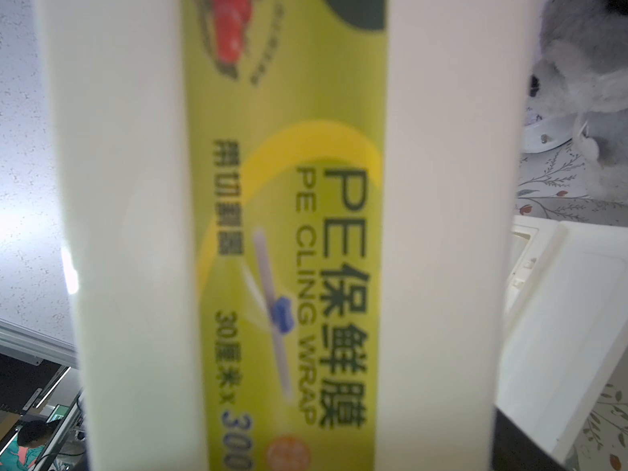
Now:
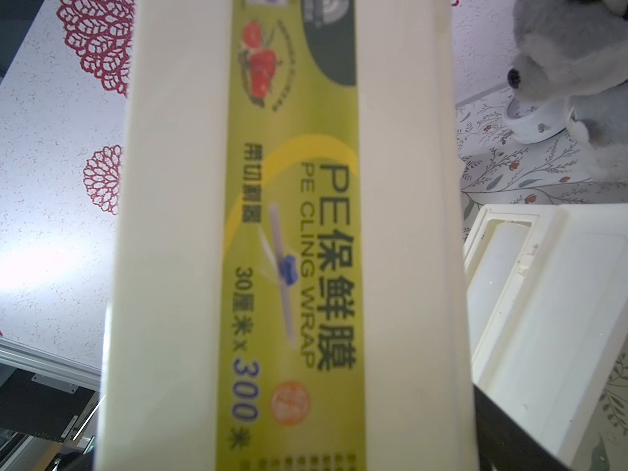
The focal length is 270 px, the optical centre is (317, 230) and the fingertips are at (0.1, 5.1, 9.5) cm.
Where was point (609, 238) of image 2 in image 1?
[609, 261]
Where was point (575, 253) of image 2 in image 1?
[572, 272]
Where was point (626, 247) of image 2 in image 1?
[626, 273]
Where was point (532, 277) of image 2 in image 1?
[526, 291]
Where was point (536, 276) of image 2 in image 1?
[531, 290]
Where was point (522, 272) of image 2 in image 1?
[517, 285]
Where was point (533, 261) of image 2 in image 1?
[529, 275]
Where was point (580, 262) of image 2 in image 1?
[577, 281]
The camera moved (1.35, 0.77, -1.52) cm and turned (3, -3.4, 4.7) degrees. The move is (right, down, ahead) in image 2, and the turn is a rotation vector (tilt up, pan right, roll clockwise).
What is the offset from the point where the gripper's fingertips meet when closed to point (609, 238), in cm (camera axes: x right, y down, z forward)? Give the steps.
Same point in image 1: (609, 261)
Lens distortion: small
Corrected for the turn = (609, 261) rotated by (-3, 3.4, -4.7) degrees = (650, 251)
Parallax in x = 650 - 609 = 41 px
Pixels from centre = 650 - 317 = 333 px
Depth = (focal length * move right - pixels from centre * move ahead) / parallax = (270 * 1.35 - 333 * (-1.52)) / 41 = (364.5 - (-506.16)) / 41 = 870.66 / 41 = 21.2 cm
Right of the camera = (x - centre x) * depth / focal length = (609 - 317) * 21.2 / 270 = 22.9 cm
Down from the camera = (y - centre y) * depth / focal length = (238 - 230) * 21.2 / 270 = 0.6 cm
Offset = (right, down, depth) - fingertips = (22.9, 0.6, 21.2) - (0.1, 5.1, 9.5) = (22.8, -4.5, 11.7) cm
Would closing now pinch that exact spot? no
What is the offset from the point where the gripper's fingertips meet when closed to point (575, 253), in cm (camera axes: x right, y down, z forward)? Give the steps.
Same point in image 1: (572, 272)
Lens distortion: small
Corrected for the turn = (572, 272) rotated by (-3, 3.4, -4.7) degrees = (610, 266)
Parallax in x = 610 - 575 = 35 px
Pixels from centre = 610 - 317 = 293 px
Depth = (focal length * move right - pixels from centre * move ahead) / parallax = (270 * 1.35 - 293 * (-1.52)) / 35 = (364.5 - (-445.36)) / 35 = 809.86 / 35 = 23.1 cm
Right of the camera = (x - centre x) * depth / focal length = (575 - 317) * 23.1 / 270 = 22.1 cm
Down from the camera = (y - centre y) * depth / focal length = (253 - 230) * 23.1 / 270 = 2.0 cm
Offset = (right, down, depth) - fingertips = (22.1, 2.0, 23.1) - (0.1, 5.1, 9.5) = (22.0, -3.1, 13.6) cm
Would closing now pinch that exact spot? no
